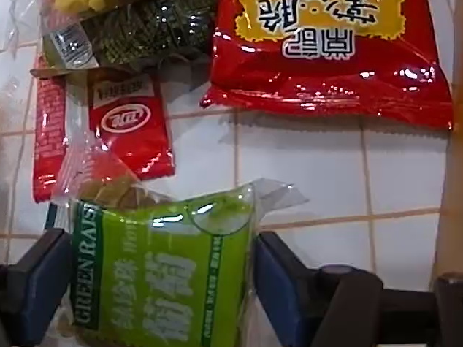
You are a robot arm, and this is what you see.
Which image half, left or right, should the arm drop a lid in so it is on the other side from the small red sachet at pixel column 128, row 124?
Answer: right
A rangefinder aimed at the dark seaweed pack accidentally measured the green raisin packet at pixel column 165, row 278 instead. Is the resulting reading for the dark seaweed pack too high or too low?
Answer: too low
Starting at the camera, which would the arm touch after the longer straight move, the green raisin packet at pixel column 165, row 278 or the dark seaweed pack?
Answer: the dark seaweed pack
